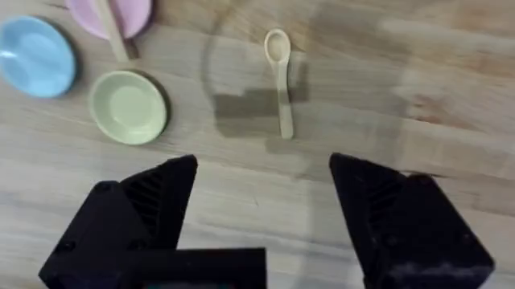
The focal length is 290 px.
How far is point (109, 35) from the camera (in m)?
0.273
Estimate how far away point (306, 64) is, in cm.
28.8
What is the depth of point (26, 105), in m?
0.319
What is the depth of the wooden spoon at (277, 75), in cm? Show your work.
Actual span ~ 10.8 cm
Endpoints: (276, 28), (280, 135)
Span in the image = sqrt((280 - 276)**2 + (135 - 28)**2) = 107 px
Distance from the camera = focal length * actual span / span in the image = 290 * 10.8 / 107 = 29.3 cm
